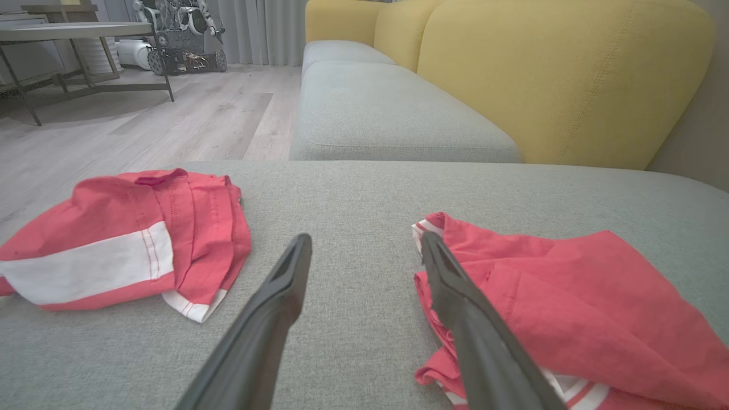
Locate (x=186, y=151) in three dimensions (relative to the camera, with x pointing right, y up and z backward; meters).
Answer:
(-0.816, 0.302, -1.257)

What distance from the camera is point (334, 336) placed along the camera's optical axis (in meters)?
0.199

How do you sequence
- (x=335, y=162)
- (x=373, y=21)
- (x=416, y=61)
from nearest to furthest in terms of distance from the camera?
(x=335, y=162) → (x=416, y=61) → (x=373, y=21)

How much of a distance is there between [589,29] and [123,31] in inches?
84.65

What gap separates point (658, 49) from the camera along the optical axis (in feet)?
1.656

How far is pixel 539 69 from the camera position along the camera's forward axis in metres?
0.674

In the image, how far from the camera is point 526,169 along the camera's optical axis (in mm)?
454

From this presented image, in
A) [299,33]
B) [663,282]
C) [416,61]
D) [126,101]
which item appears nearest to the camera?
[663,282]

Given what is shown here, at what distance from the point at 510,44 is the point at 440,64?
483 millimetres

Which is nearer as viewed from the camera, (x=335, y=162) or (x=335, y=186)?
(x=335, y=186)

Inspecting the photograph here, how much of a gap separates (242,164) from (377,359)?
0.349 metres

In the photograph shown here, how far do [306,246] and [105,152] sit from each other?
63.66 inches

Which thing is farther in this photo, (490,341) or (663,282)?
(663,282)

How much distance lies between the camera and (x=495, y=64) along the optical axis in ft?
2.755

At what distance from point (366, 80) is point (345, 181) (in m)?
0.764

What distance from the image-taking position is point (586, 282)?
8.07 inches

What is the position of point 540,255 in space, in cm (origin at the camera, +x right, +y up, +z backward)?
(16.4, -3.6, -25.7)

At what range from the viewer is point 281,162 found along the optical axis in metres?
0.435

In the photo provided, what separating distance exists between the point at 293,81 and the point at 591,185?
2694 mm

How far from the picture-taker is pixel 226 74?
2707 millimetres

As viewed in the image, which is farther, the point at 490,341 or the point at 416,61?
the point at 416,61

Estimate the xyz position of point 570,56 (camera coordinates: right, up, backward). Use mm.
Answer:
(452, 356, -591)

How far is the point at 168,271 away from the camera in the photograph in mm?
208
